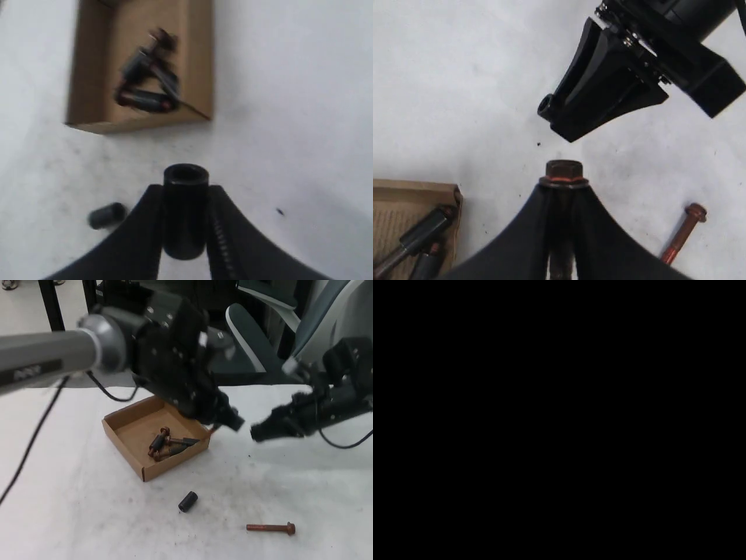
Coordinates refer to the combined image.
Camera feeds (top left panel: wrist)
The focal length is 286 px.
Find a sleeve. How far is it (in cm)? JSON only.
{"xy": [184, 204], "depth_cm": 10.1}
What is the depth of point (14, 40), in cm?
51.6
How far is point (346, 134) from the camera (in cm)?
17.1
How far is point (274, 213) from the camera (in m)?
0.187
